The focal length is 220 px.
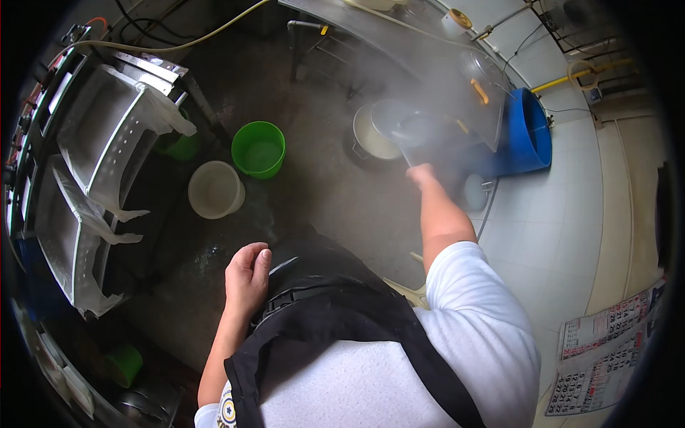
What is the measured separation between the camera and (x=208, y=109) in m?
0.765

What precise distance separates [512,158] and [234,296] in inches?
57.12

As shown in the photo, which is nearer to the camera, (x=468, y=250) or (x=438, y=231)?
(x=468, y=250)

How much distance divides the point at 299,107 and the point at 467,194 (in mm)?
1313

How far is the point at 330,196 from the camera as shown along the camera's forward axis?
1.391 meters

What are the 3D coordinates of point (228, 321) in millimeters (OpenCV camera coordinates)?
(-185, 175, 310)

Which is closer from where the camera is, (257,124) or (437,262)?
(437,262)

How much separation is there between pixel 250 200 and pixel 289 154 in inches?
14.95

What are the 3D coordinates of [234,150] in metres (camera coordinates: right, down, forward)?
(-0.529, -0.347, 1.001)

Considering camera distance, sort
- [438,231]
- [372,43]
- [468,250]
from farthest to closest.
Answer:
[372,43] > [438,231] > [468,250]

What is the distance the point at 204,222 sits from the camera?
1.194 metres

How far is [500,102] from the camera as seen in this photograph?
82.5cm

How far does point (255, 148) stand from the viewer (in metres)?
1.052

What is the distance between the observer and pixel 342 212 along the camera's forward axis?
1400 millimetres

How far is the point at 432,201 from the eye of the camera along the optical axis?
1.522 ft

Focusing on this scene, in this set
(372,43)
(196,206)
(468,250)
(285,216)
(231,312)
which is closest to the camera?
(468,250)

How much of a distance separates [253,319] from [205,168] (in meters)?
0.894

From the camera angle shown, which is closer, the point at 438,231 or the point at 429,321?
the point at 429,321

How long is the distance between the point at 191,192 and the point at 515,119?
182.0 centimetres

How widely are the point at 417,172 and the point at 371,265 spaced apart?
96.7 cm

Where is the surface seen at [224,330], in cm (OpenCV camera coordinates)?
(-19.6, 19.4, 30.7)

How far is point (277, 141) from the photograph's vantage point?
3.477 feet

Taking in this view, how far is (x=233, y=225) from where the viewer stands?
1.245 metres
